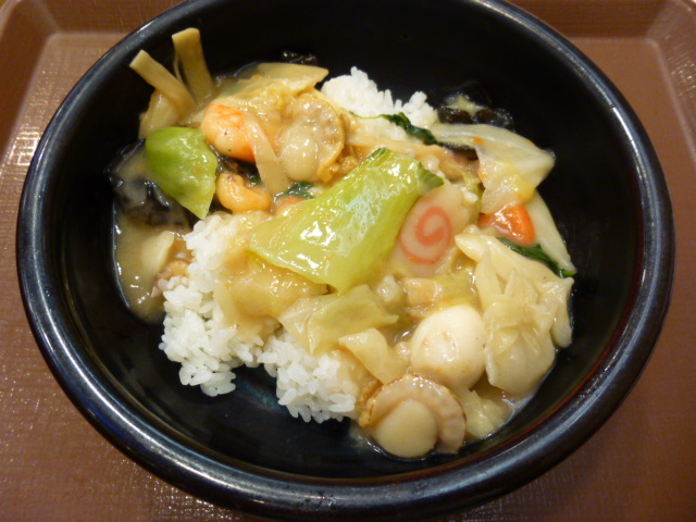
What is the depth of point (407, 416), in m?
0.15
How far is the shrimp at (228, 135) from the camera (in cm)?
20.6
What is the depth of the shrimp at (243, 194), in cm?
19.9
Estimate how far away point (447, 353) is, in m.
0.16
